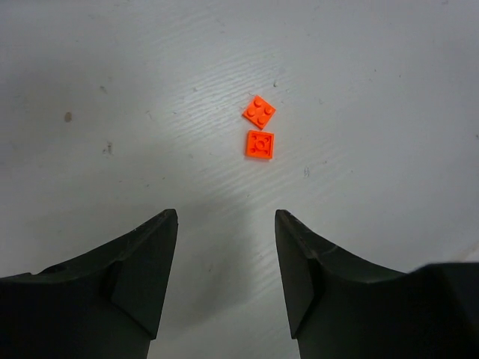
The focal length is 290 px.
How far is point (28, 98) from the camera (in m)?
0.155
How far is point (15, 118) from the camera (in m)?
0.153
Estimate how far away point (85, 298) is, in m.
0.060
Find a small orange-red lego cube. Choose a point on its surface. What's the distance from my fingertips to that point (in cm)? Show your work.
Where the fingertips would meet: at (229, 215), depth ≈ 14.9 cm
Small orange-red lego cube: at (260, 111), depth ≈ 18.3 cm
Ahead = object depth - fingertip depth = 18.3 - 14.9 = 3.4 cm
Right of the fingertips ≈ 1.8 cm
Down from the fingertips ≈ -6.1 cm
Distance = √(ahead² + right² + down²) = √(3.4² + 1.8² + (-6.1)²) = 7.2 cm
